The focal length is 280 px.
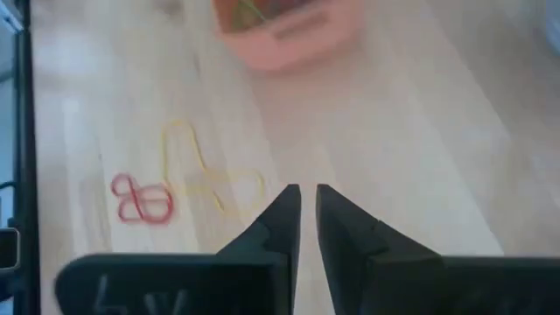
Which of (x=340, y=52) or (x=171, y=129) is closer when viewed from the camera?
(x=340, y=52)

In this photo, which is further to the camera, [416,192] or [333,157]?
[333,157]

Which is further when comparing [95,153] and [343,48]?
[95,153]

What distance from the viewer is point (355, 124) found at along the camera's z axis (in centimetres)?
25.7

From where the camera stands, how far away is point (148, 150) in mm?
304

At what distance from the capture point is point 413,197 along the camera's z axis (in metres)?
0.229

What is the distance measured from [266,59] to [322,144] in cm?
9.6

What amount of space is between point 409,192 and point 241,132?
161 mm

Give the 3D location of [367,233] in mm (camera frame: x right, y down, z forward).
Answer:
(22, 19, 70)

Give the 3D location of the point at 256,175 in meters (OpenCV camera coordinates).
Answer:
(-0.020, 0.017, 0.267)

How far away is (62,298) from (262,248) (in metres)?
0.035

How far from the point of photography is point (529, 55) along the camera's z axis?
0.236m

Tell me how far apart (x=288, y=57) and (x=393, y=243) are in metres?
0.237

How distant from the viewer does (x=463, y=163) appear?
22.7cm

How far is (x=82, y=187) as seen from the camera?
0.312 meters

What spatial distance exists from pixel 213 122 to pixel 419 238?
216 millimetres

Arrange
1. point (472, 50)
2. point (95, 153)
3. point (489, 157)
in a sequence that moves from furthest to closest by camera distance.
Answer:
point (95, 153)
point (472, 50)
point (489, 157)

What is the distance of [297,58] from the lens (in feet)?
0.911

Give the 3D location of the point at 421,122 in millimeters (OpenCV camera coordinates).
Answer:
(123, -31, 243)

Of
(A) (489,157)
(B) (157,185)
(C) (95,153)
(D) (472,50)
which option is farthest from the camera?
(C) (95,153)

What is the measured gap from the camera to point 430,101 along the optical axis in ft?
0.806

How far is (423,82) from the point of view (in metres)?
0.251

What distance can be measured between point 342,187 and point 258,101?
11.9 centimetres
